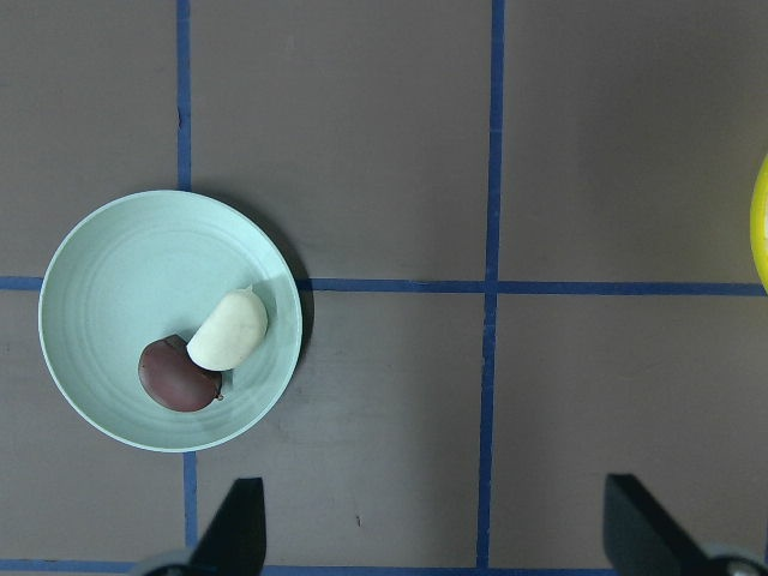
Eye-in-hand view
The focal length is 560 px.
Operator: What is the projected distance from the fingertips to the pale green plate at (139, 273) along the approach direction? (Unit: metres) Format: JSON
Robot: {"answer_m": 0.287}
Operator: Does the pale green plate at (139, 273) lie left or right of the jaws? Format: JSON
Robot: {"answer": "left"}
